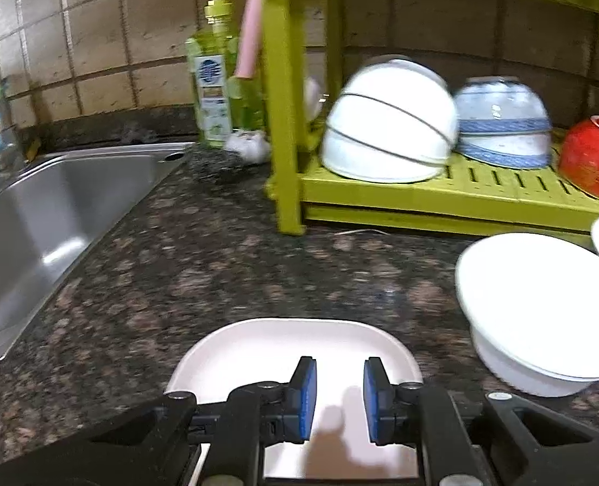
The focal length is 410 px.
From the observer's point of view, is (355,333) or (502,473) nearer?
(502,473)

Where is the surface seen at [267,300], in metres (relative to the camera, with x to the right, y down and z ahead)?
(-0.025, 0.044, 0.312)

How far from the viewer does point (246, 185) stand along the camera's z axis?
480 mm

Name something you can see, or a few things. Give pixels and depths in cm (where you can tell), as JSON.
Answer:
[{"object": "counter", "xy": [210, 266], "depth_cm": 35.5}, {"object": "pink plate", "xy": [292, 356]}]

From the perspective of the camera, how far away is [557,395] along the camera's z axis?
18.6 centimetres

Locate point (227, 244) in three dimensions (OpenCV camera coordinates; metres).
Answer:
(-0.068, 0.001, 0.381)

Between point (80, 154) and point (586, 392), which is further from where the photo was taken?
point (80, 154)

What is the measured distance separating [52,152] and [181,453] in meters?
0.834

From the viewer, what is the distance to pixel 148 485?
5.5 centimetres

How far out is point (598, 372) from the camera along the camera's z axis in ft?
0.502

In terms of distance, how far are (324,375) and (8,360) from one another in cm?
27.0

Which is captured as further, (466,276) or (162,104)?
(162,104)

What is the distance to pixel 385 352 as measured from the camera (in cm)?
21.0

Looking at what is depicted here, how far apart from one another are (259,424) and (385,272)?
0.261 m

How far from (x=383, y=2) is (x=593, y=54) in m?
0.319

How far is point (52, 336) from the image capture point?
29.3 cm

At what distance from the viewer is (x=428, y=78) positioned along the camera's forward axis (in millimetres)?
327

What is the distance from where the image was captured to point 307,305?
0.304m
